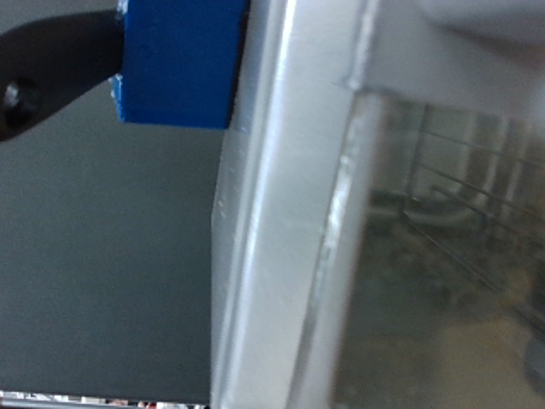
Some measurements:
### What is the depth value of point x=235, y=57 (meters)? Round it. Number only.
0.18

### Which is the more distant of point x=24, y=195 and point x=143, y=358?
point x=143, y=358

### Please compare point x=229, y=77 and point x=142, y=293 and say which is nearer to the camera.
point x=229, y=77

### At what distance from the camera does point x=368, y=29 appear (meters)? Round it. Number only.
0.10

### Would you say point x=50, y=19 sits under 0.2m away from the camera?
yes

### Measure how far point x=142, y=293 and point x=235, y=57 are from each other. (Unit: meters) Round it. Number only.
0.45

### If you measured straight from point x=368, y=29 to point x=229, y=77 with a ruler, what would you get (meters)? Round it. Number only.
0.09

